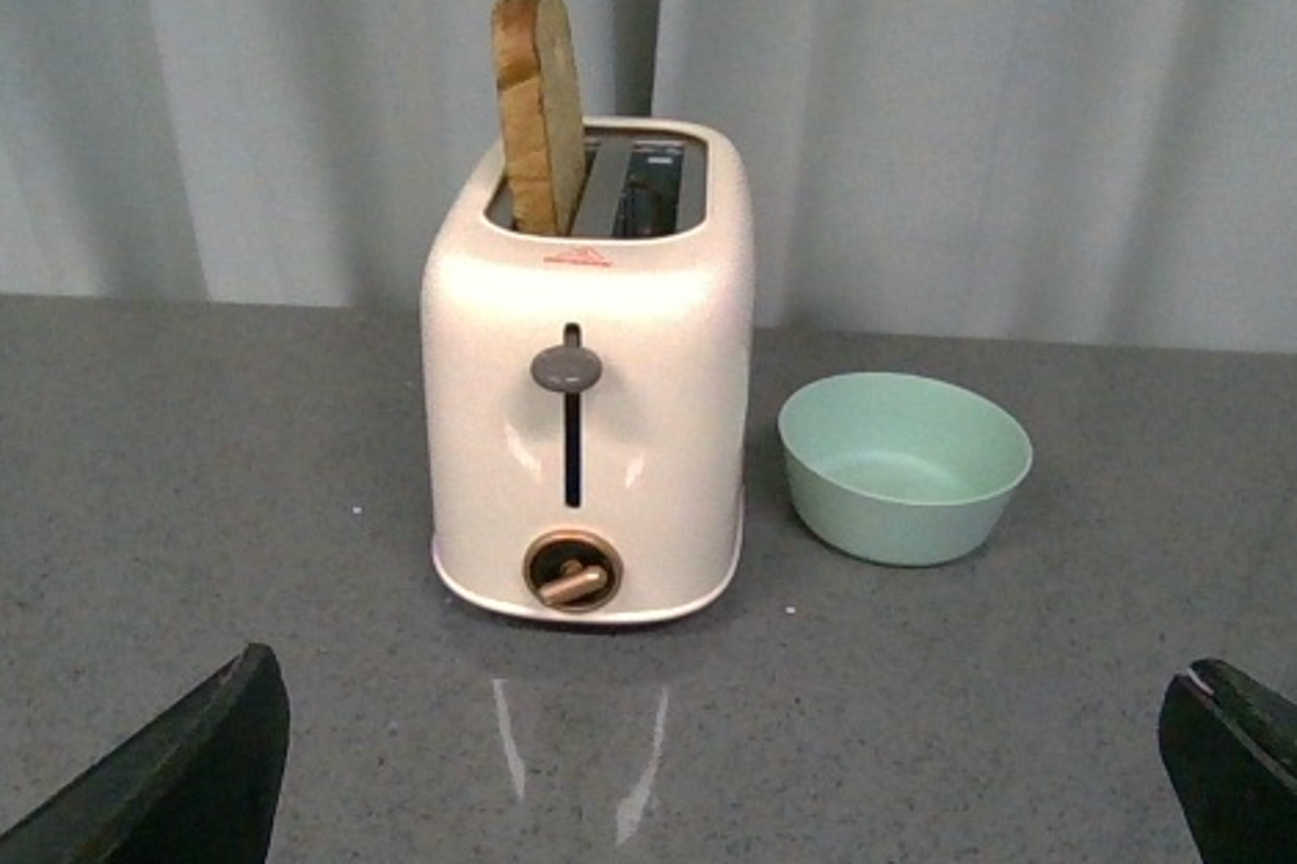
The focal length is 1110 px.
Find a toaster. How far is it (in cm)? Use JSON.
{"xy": [583, 354], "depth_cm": 37.7}
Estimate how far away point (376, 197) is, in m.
0.721
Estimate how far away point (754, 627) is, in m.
0.477
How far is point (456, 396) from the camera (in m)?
0.411
